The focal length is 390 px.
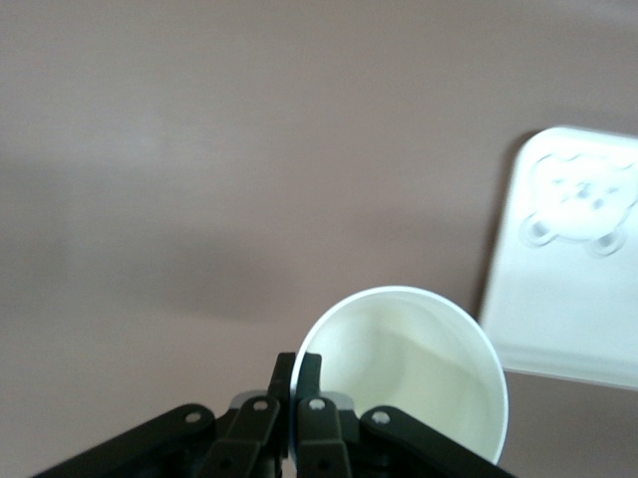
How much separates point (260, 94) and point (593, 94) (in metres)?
0.29

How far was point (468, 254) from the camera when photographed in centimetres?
35.4

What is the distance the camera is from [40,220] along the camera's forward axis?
1.166 feet

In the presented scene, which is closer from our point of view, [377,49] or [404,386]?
[404,386]

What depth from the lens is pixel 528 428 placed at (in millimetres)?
377

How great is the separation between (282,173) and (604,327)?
33.2 centimetres

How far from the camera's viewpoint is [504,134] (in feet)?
1.11

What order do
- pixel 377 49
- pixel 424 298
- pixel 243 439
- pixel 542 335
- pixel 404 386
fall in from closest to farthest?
pixel 243 439
pixel 424 298
pixel 404 386
pixel 377 49
pixel 542 335

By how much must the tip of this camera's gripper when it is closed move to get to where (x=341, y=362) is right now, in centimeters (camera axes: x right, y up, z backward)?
(2.1, -0.3, -4.5)

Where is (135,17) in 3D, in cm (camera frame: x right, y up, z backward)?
(-16.1, 19.5, -33.0)

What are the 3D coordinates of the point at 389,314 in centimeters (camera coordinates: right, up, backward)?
(3.5, -3.7, -20.1)

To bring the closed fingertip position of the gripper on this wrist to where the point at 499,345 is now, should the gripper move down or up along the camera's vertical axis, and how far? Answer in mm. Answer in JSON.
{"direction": "down", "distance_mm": 33}

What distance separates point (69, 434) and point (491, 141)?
495mm

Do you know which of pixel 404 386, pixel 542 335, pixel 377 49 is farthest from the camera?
pixel 542 335

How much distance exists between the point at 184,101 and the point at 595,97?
359 mm

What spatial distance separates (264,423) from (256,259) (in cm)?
25.3

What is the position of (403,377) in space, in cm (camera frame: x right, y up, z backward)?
(4.2, -6.9, -19.9)

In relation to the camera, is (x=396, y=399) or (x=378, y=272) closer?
(x=396, y=399)

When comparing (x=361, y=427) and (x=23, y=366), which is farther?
(x=23, y=366)

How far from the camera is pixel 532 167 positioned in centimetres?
33.8

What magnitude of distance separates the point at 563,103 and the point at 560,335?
0.692 ft

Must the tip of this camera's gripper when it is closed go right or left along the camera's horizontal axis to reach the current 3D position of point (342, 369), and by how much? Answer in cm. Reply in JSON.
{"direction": "right", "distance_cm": 2.1}

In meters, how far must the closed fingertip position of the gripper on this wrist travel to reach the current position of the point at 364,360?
0.06

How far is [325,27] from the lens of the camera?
329 mm

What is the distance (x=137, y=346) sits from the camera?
371mm

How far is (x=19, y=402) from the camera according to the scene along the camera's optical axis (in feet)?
1.25

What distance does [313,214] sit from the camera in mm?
351
